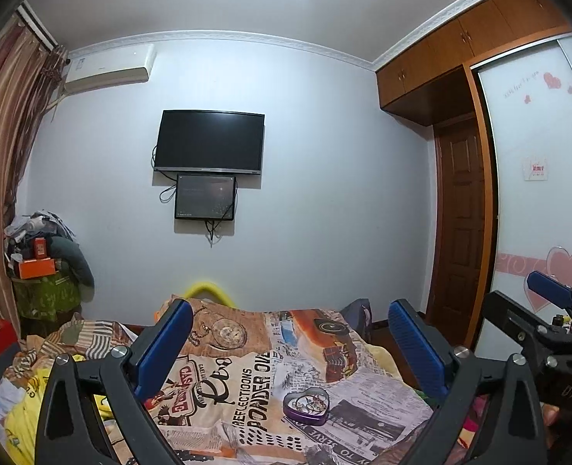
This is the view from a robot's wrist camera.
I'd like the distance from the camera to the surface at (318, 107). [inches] 66.7 in
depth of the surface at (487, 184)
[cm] 91.9 cm
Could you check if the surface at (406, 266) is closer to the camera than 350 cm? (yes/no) yes
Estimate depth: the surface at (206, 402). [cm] 38.0 cm
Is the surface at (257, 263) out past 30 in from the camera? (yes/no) yes
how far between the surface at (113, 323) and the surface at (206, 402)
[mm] 819 mm
